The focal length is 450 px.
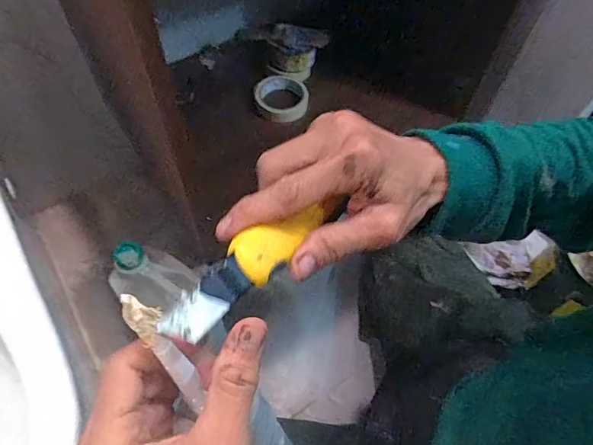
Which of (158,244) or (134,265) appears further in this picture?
(158,244)

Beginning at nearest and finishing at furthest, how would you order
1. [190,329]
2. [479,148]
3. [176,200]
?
[190,329] → [479,148] → [176,200]

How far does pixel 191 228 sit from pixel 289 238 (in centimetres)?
84.2

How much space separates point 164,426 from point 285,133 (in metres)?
0.769

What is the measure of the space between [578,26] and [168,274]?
0.727 meters

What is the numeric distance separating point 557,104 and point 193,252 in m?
0.813

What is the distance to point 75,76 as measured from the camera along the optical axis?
0.818 metres

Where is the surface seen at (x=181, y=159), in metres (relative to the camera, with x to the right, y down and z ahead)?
(-0.250, -0.137, 0.983)

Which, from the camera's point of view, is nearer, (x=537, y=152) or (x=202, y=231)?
(x=537, y=152)

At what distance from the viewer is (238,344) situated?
21.5 cm

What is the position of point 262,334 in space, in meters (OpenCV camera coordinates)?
(-0.016, 0.054, 0.219)

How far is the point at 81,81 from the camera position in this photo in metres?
0.828

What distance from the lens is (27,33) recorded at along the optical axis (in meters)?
0.731

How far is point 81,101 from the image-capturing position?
0.852 meters

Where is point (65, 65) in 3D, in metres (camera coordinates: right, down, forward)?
(-0.409, -0.277, 0.799)

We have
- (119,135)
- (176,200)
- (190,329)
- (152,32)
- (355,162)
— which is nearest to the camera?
(190,329)

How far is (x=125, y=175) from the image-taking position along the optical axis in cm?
96.3

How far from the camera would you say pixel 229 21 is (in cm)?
81.0

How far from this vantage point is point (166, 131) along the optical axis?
937mm

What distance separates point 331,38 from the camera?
32.83 inches

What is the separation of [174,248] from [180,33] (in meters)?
0.475

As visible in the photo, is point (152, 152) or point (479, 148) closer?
point (479, 148)

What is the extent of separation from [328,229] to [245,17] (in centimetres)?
66.6
